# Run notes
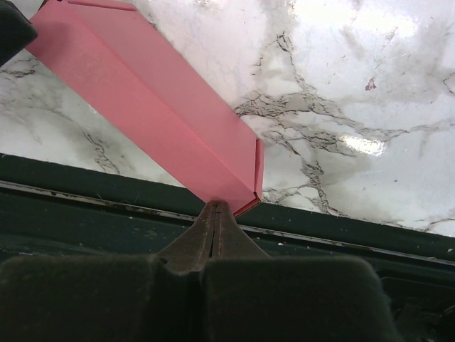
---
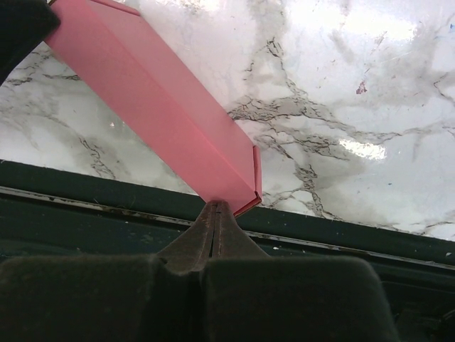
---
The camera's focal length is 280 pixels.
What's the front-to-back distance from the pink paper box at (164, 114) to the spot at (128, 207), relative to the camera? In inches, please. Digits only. 4.8
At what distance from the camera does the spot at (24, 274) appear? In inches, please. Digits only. 1.3
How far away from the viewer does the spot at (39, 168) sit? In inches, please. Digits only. 9.3
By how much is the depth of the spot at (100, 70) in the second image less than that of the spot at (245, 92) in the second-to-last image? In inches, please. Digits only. 3.1
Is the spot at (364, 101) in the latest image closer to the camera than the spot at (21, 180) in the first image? Yep.
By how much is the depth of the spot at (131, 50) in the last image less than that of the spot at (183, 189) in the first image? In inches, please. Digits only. 4.5
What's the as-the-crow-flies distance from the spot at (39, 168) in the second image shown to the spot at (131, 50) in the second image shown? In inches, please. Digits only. 6.8
